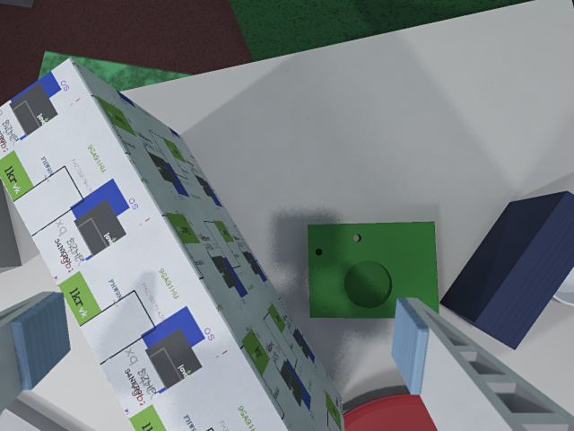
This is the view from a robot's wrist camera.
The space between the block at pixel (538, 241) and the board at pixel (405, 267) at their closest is 0.5cm.
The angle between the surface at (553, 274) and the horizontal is 0 deg.
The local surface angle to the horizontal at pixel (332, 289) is 0 deg.
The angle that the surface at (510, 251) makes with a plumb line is 0 deg.
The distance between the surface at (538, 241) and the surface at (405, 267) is 8.5cm.
